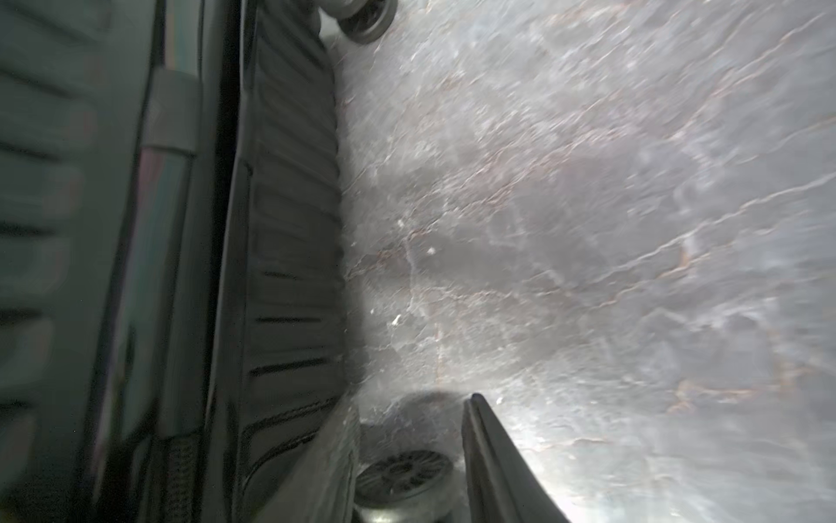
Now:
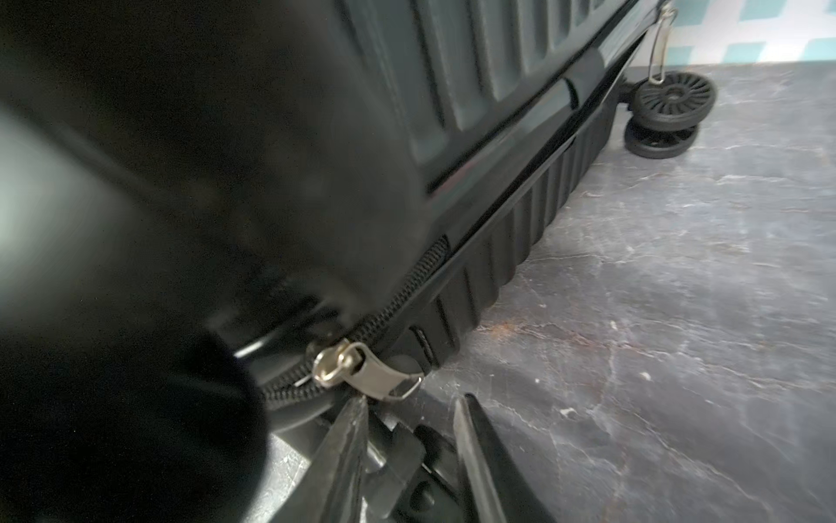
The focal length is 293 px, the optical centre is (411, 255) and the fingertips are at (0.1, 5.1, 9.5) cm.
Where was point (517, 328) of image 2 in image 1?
[346, 277]
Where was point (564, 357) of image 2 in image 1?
[380, 277]
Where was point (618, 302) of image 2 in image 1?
[397, 199]
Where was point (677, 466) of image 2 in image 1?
[465, 307]
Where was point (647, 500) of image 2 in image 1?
[456, 346]
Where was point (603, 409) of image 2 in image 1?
[415, 300]
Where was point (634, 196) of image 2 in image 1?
[377, 77]
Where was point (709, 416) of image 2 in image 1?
[473, 253]
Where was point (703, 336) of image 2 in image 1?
[454, 185]
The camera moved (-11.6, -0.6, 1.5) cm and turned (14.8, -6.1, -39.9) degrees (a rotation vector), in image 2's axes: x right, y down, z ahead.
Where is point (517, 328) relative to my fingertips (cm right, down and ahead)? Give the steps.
In image 1: (346, 277)
Lens distortion: small
Without the rotation = (346, 277) rotated by (-14.8, 6.1, 39.9) degrees = (350, 311)
Parallax in x = 350 - 517 = -167 px
Pixels from centre = 350 - 411 = -61 px
Depth = (focal length · move right - pixels from centre · move ahead) / parallax = (293 · (-11.6) - (-61) · 1.5) / (-167) = (-3398.8 - (-91.5)) / (-167) = -3307.3 / (-167) = 19.8 cm
Right of the camera ≈ 7.2 cm
Down from the camera ≈ 4.6 cm
Offset = (right, down, depth) - fingertips = (7.2, 4.6, 19.8) - (0.1, 5.1, 9.5) = (7.1, -0.5, 10.3) cm
Would the fingertips close on that exact spot? no
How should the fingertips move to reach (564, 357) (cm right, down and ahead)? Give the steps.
In image 1: (380, 277)
Lens distortion: small
Without the rotation = (380, 277) rotated by (-14.8, 6.1, 39.9) degrees = (375, 334)
Parallax in x = 375 - 564 = -189 px
Pixels from centre = 375 - 411 = -36 px
Depth = (focal length · move right - pixels from centre · move ahead) / parallax = (293 · (-11.6) - (-36) · 1.5) / (-189) = (-3398.8 - (-54)) / (-189) = -3344.8 / (-189) = 17.7 cm
Right of the camera ≈ 9.2 cm
Down from the camera ≈ 5.8 cm
Offset = (right, down, depth) - fingertips = (9.2, 5.8, 17.7) - (0.1, 5.1, 9.5) = (9.1, 0.7, 8.2) cm
Would the fingertips close on that exact spot? no
